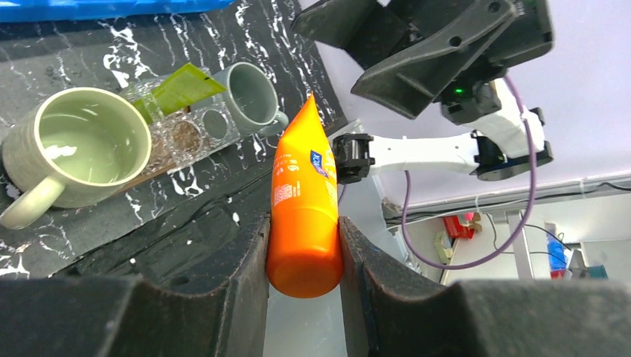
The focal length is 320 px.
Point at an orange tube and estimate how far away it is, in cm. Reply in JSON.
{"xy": [303, 248], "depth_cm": 11.3}
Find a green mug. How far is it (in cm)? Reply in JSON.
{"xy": [77, 145], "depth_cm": 33.1}
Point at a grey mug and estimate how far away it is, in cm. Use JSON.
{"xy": [248, 97], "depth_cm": 50.1}
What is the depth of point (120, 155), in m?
0.342
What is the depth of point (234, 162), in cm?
53.9
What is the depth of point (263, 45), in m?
0.660
